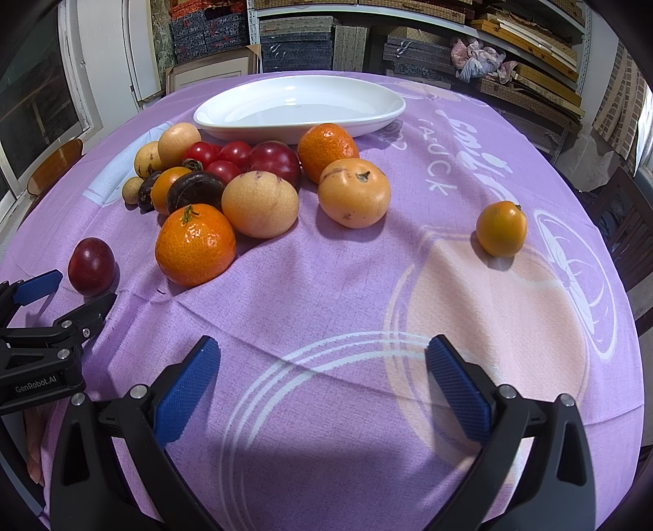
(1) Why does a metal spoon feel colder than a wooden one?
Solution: Metal conducts heat away from your hand faster than wood does.
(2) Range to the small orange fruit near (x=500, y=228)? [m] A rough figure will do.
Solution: Around 0.13 m.
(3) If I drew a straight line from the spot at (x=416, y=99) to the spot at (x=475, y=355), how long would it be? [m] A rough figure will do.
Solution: Around 0.45 m.
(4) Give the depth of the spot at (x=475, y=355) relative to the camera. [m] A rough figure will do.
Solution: Around 0.10 m.
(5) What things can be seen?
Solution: There is a white plate, a pile of assorted round fruit or vegetables, a purple tablecloth, black grippers with blue pads, and shelves in the background.
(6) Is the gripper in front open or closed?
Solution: The gripper is open, with its jaws apart.
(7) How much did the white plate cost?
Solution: Can't tell from the photo.
